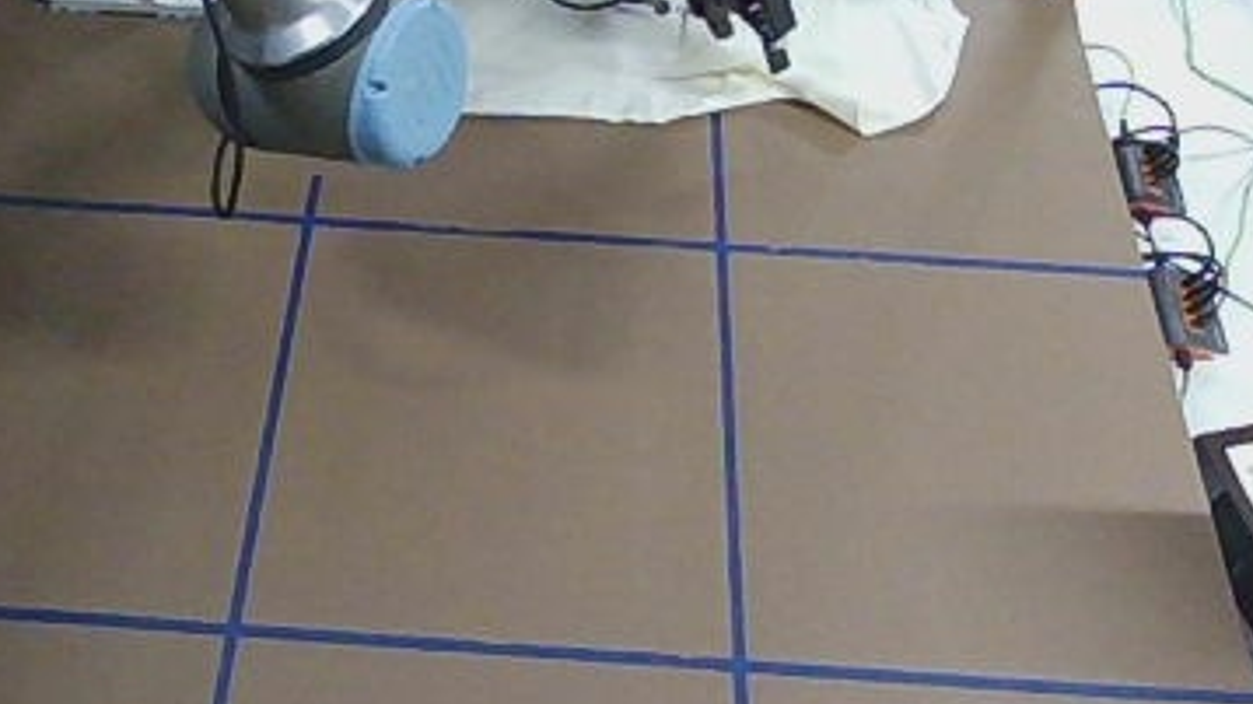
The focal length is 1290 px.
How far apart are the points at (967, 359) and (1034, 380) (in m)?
0.059
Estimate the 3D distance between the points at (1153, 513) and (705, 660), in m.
0.405
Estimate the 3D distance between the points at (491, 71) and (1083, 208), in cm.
60.3
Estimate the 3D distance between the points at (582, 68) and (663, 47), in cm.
9.2
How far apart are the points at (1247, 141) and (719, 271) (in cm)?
68.8
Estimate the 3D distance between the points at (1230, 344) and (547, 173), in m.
0.700
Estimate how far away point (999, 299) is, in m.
1.203
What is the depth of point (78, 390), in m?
1.148
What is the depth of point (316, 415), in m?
1.130
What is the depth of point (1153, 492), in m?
1.088
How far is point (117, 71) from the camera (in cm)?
136.6
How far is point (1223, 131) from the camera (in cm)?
145.7
